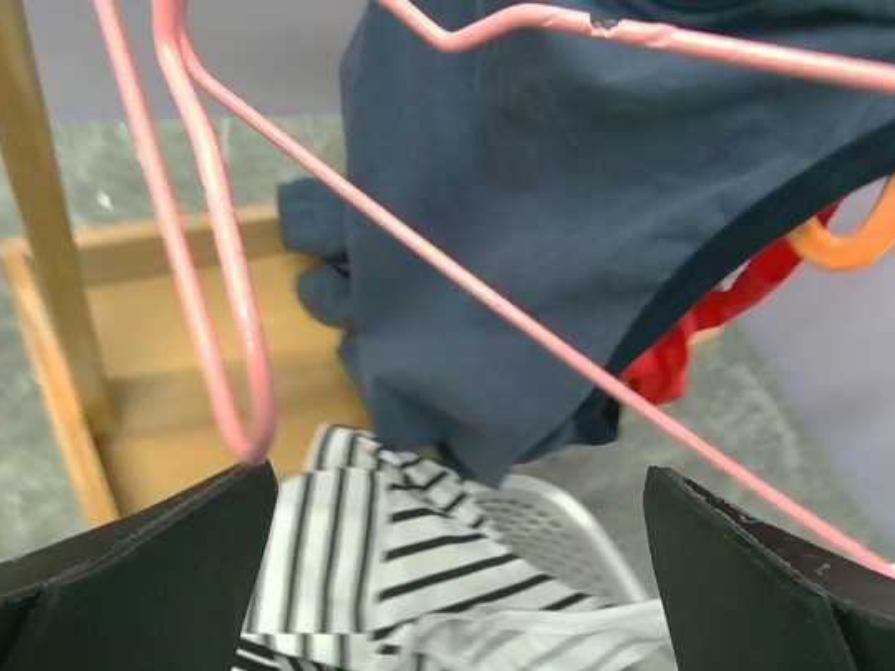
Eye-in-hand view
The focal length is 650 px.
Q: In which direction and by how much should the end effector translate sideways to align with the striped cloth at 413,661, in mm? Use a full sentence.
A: Seen from the wrist camera, the striped cloth at 413,661 is offset from the fingertips by 28 mm left.
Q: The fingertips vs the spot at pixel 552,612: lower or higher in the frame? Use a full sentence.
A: The fingertips are higher in the frame.
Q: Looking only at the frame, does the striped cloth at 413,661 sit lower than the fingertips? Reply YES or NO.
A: YES.
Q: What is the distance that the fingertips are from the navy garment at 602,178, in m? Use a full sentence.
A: The gap between the jaw tips and the navy garment at 602,178 is about 0.197 m.
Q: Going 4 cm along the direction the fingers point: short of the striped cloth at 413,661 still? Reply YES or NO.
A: NO
